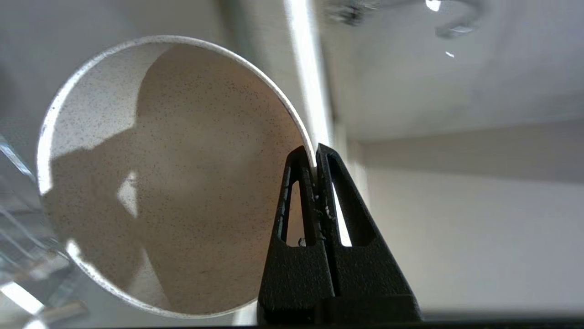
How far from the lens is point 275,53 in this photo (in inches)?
10.83

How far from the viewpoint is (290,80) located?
29.1cm

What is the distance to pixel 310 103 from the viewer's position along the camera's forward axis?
310 millimetres
